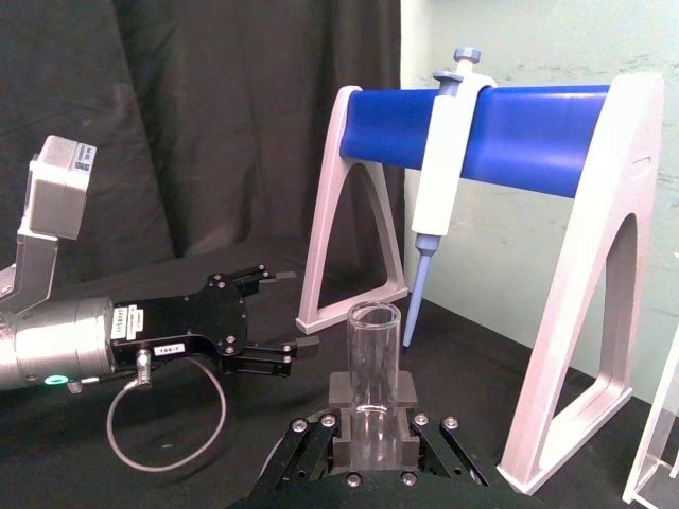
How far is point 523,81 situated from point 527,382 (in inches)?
22.09

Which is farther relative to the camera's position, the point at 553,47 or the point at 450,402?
the point at 553,47

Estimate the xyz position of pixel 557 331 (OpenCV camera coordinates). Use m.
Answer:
(0.140, 0.049, 0.265)

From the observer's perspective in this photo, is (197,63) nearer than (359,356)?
No

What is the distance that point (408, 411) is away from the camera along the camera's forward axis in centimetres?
14.4

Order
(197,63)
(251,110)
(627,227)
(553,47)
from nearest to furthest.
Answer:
(627,227)
(553,47)
(197,63)
(251,110)

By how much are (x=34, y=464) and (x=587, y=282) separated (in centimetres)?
44.0

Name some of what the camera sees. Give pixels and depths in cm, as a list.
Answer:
- test tube (373, 366): 14.0 cm

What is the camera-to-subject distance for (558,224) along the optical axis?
713mm

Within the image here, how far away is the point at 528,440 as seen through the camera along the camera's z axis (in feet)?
0.945

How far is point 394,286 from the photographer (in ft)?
1.955

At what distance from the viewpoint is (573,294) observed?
0.255m

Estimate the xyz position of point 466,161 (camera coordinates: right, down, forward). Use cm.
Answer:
(9.9, -7.2, 32.2)

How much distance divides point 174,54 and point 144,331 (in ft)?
1.699

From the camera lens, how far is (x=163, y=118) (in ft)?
2.190

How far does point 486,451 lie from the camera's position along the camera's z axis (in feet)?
1.144

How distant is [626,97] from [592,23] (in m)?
0.455

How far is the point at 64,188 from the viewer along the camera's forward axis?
0.209m
